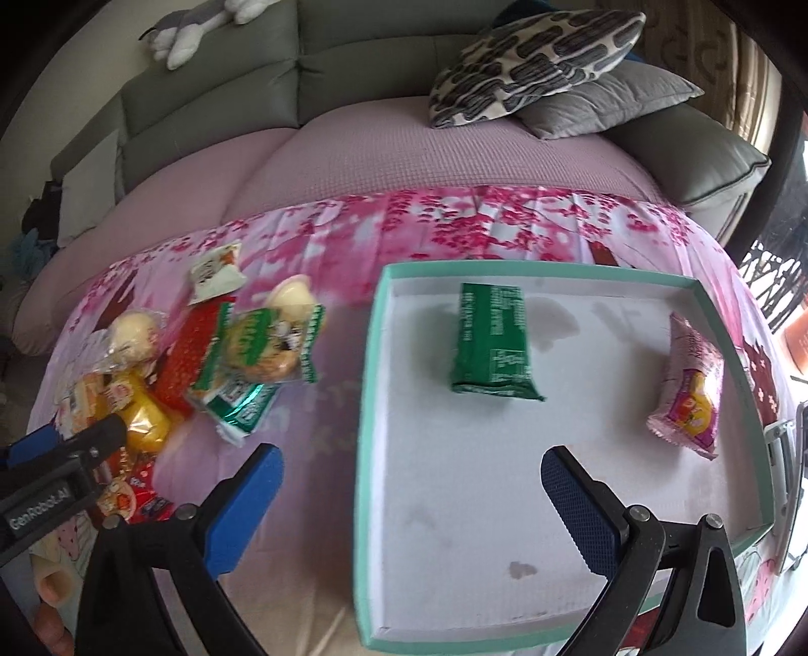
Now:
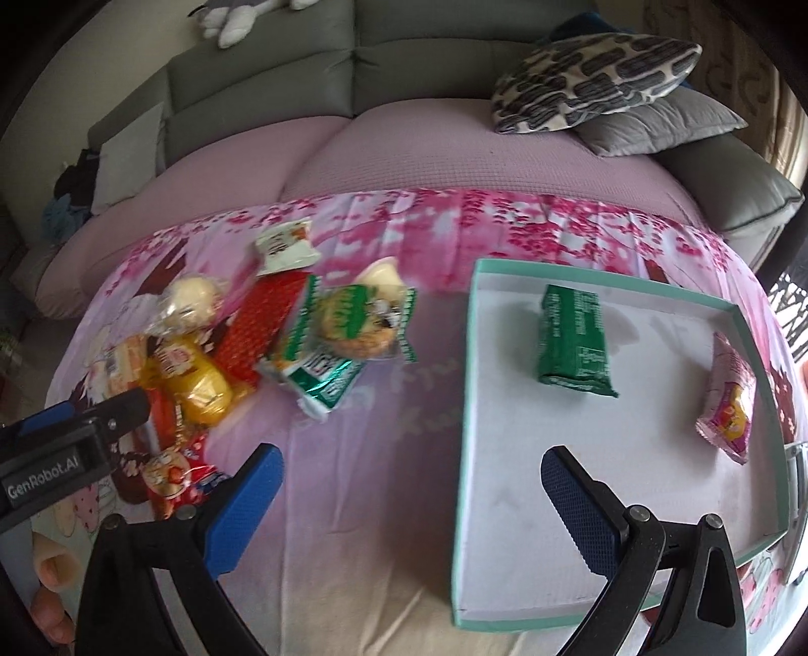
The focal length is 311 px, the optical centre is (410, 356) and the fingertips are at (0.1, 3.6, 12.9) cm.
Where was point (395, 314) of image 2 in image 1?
[294, 335]
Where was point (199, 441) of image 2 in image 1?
[146, 469]
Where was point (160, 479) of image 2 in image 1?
[111, 506]
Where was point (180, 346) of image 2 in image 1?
[123, 381]
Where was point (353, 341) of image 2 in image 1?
[254, 367]
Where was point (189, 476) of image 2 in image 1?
[134, 502]
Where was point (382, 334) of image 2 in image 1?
[281, 357]
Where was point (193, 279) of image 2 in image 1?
[131, 316]
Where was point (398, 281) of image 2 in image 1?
[306, 299]
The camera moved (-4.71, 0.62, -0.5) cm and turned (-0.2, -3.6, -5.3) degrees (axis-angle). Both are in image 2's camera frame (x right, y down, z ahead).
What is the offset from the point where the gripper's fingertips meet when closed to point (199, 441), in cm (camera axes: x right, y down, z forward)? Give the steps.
In image 1: (146, 469)
Lens distortion: too large to triangulate
Estimated depth ≈ 17.6 cm
Right of the camera ≈ -14.8 cm
Down from the camera ≈ 6.0 cm
From the fingertips = (right, down, depth) − fingertips = (-14.8, 6.0, 17.6) − (0.1, 3.6, 12.9) = (-14.9, 2.4, 4.7) cm
Between the fingers? no
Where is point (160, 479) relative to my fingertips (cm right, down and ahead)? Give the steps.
In image 1: (111, 506)
Lens distortion: too large to triangulate
Estimated depth ≈ 12.7 cm
Right of the camera ≈ -14.6 cm
Down from the camera ≈ 7.2 cm
From the fingertips = (right, down, depth) − fingertips = (-14.6, 7.2, 12.7) − (0.1, 3.6, 12.9) = (-14.7, 3.6, -0.2) cm
Between the fingers? no
